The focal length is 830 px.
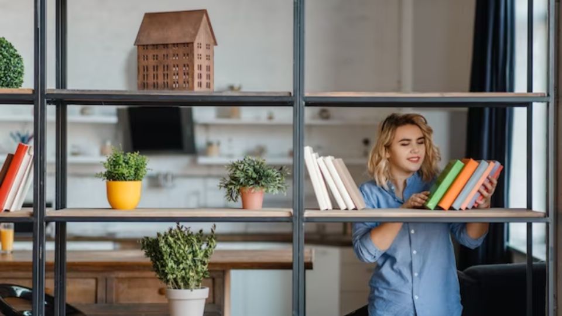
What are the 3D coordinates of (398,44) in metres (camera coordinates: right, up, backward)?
(1.05, 1.01, -7.39)

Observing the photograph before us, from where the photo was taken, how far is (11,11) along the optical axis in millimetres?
7488

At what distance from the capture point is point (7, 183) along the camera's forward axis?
3.00 metres

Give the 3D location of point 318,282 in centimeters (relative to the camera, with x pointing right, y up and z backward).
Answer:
(31, -101, -670)

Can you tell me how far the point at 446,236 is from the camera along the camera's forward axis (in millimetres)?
3143

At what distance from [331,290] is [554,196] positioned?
3856 millimetres

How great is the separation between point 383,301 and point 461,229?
40 cm

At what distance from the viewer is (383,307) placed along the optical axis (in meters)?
3.08

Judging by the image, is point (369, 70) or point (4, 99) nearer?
point (4, 99)

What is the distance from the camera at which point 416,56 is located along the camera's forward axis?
722cm

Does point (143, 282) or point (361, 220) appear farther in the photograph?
point (143, 282)

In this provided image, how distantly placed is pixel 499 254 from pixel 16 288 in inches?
125

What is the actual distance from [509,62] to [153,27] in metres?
3.06

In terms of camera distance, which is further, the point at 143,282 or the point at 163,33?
the point at 143,282

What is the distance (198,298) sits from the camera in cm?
293

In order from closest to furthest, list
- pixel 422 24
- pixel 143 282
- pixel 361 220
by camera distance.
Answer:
1. pixel 361 220
2. pixel 143 282
3. pixel 422 24

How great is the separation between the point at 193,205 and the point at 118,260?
2.72 metres

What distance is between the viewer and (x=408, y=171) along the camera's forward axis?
3141 millimetres

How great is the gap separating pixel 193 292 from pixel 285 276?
303 centimetres

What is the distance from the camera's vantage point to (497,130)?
5.63m

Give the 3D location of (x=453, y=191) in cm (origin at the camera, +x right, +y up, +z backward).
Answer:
(62, -12, -299)

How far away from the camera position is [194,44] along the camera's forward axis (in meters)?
2.98

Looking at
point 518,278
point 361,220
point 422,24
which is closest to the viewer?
point 361,220
